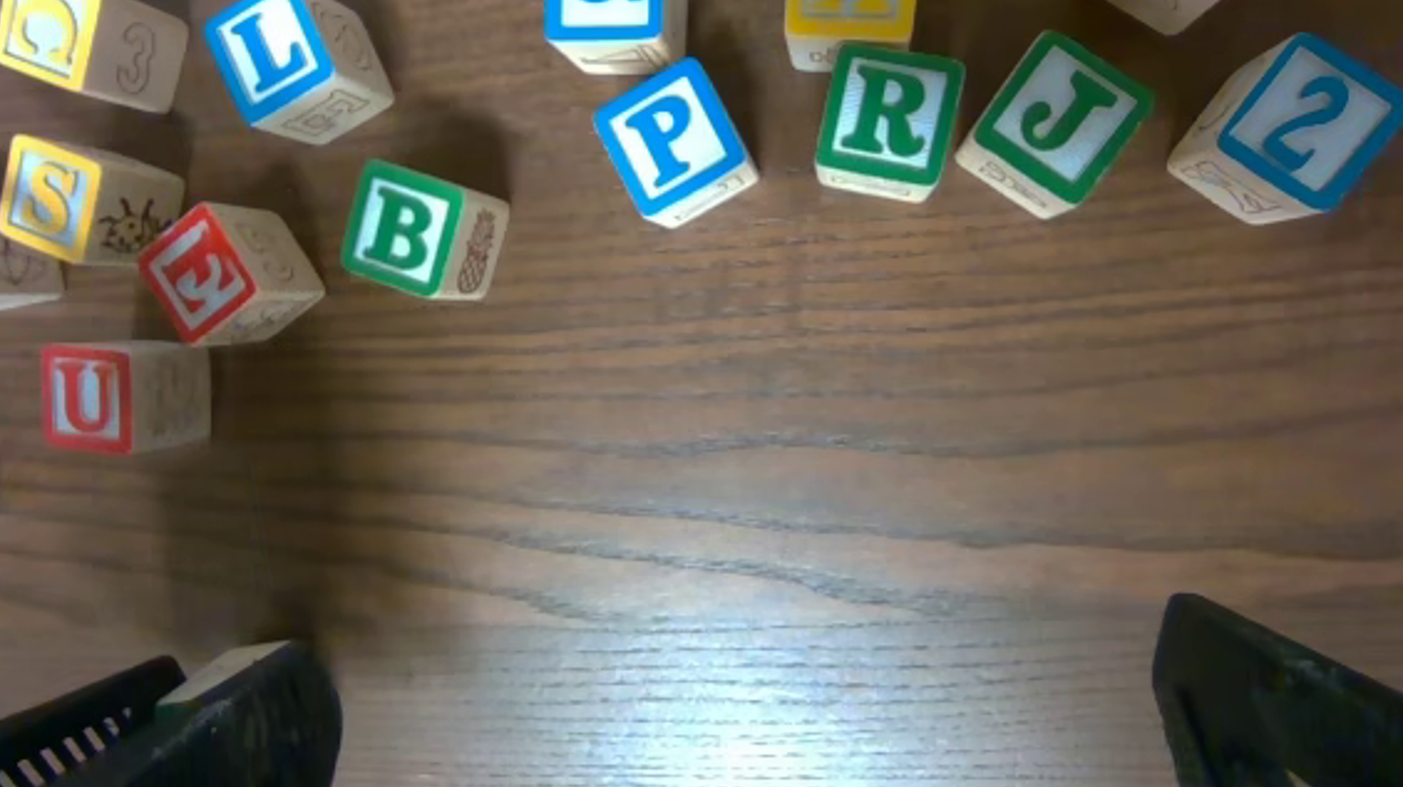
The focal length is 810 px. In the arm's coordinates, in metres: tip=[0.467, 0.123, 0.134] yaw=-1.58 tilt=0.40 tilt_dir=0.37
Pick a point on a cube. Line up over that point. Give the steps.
Cube: pixel (1292, 130)
Spot straight below the gripper: (797, 489)
Offset right in the picture ~ 0.110 m
Offset up in the picture ~ 0.090 m
Picture right, in the arm's axes = (cos(yaw), sin(yaw)) = (cos(-1.58), sin(-1.58)) = (-0.009, -1.000)
Picture up, in the arm's axes = (-sin(yaw), cos(yaw)) = (1.000, -0.009)
Move = offset right * picture right + offset up * picture up = 0.110 * (-0.009, -1.000) + 0.090 * (1.000, -0.009) = (0.089, -0.111) m
Goal = tip + move = (0.467, 0.123) + (0.089, -0.111) = (0.556, 0.012) m
Length of the move = sqrt(0.089**2 + (-0.111)**2) = 0.142 m
Lined up already (within 0.02 m)? 0.142 >= 0.02, so no
